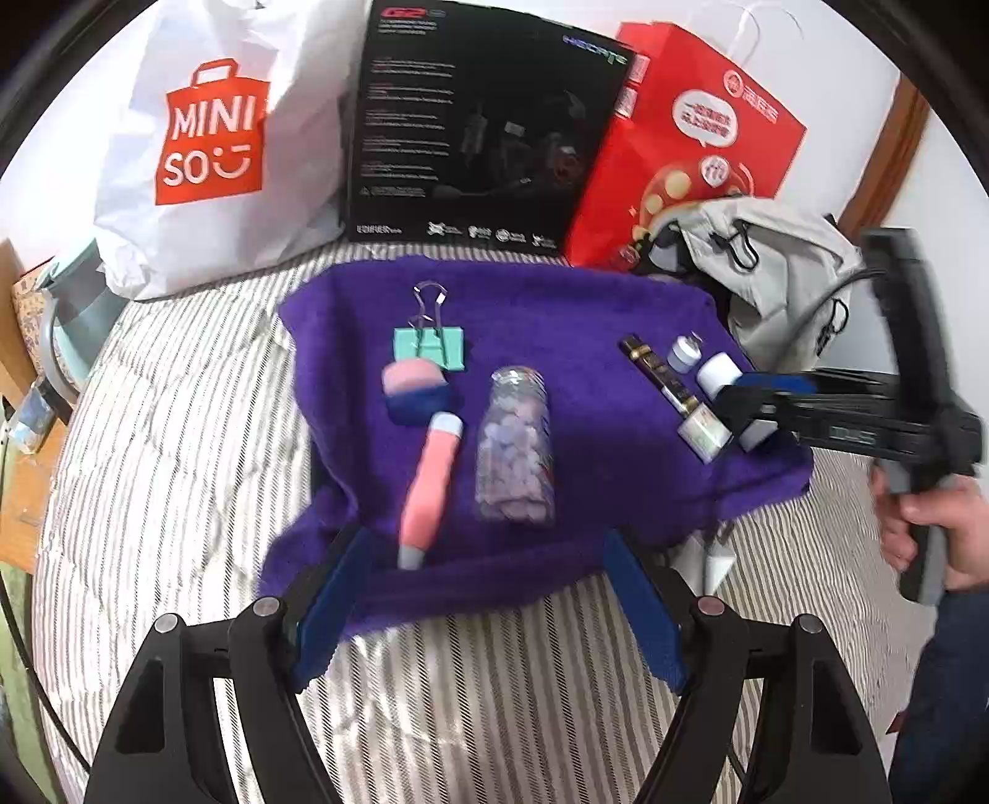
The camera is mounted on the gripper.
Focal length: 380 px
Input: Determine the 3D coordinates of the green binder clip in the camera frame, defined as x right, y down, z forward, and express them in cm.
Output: -3.3, -5.2, 22.4
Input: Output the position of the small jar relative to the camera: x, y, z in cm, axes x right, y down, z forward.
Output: 1.1, 2.8, 16.8
